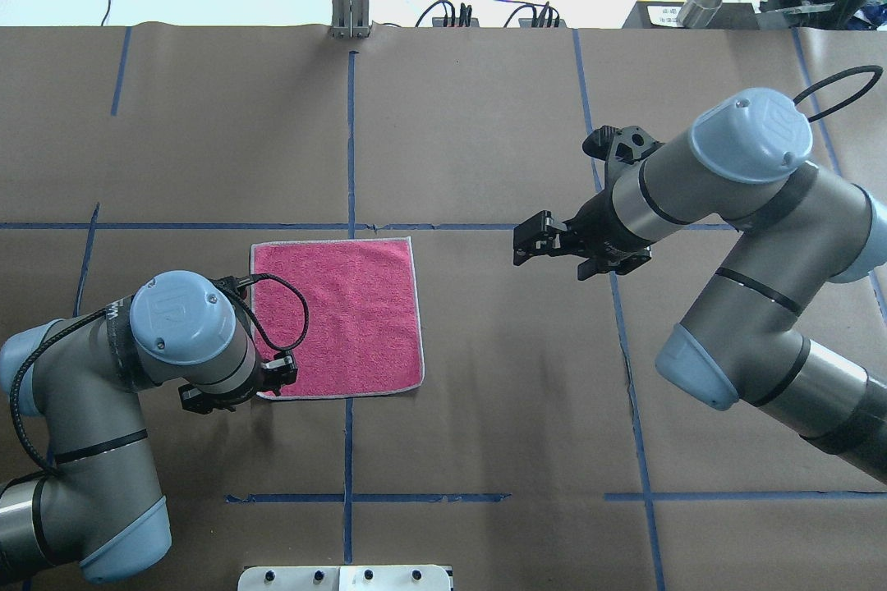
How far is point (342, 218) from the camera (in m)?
0.901
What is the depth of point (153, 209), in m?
0.902
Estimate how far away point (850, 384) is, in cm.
47.0
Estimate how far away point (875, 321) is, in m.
0.855
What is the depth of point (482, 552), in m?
0.735
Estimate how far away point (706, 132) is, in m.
0.459
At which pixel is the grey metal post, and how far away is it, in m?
(351, 19), 0.992 m
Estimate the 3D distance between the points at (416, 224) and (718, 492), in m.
0.556
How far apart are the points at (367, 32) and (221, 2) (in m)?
0.384
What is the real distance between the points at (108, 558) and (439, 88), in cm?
84.6
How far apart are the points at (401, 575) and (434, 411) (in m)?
0.211
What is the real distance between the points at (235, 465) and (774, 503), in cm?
71.6
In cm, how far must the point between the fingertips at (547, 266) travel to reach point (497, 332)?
14.4
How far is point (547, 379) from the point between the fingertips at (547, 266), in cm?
17.9
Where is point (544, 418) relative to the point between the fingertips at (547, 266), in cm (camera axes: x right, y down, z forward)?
1.4, 20.7, 5.9
